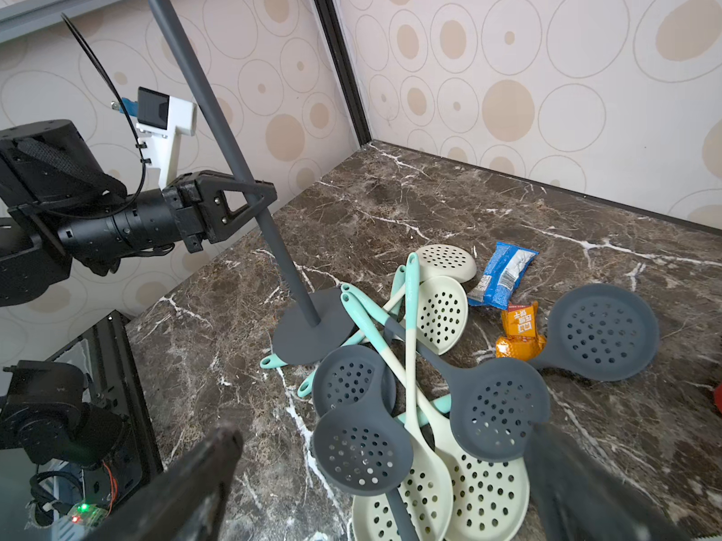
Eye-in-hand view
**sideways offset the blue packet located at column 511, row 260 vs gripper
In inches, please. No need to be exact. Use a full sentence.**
The left/right displacement of the blue packet located at column 511, row 260 relative to the tool tip is 7 in to the right.

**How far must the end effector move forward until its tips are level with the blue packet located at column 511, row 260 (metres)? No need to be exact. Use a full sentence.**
The approach depth from the fingertips to the blue packet located at column 511, row 260 is about 0.34 m.

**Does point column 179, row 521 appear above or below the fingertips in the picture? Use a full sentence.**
In the picture, point column 179, row 521 is below the fingertips.

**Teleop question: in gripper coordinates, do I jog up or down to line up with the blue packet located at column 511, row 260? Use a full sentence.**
In the end effector's frame, pointing straight at the blue packet located at column 511, row 260 requires the gripper to move down.

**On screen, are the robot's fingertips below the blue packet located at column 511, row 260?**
Yes.

